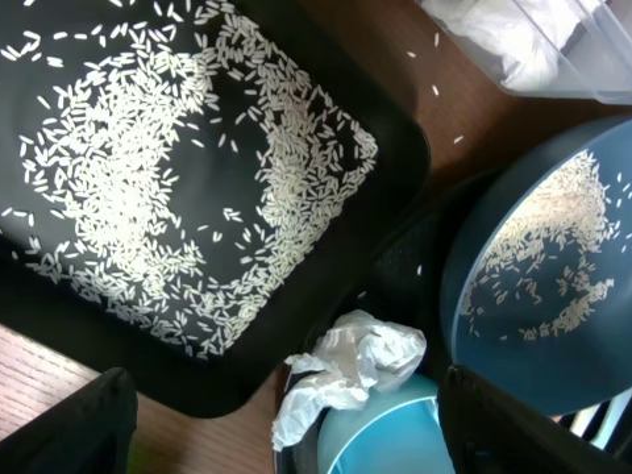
Prompt: I need to know which of the spot at (477, 365) and the spot at (328, 342) is farther from the camera.
Response: The spot at (477, 365)

Prompt: Estimate the camera's range to the spot at (28, 244). No need to be exact.
Response: 0.20 meters

Prompt: In this picture, how far from the camera is the spot at (211, 269)? No need to be exact.
Response: 0.23 meters

Prompt: In three-dimensional space, how far apart are the spot at (211, 269) and the spot at (477, 365)? No need to be exact.
Response: 0.19 meters

Prompt: what is distance of the spot at (244, 387) to the camera
No need to be exact.
Response: 0.23 meters

Prompt: Need depth of the spot at (450, 306) from the camera. No need to be exact.
Response: 0.24 meters

Prompt: what is distance of the spot at (277, 263) to the camera
No need to be exact.
Response: 0.25 meters

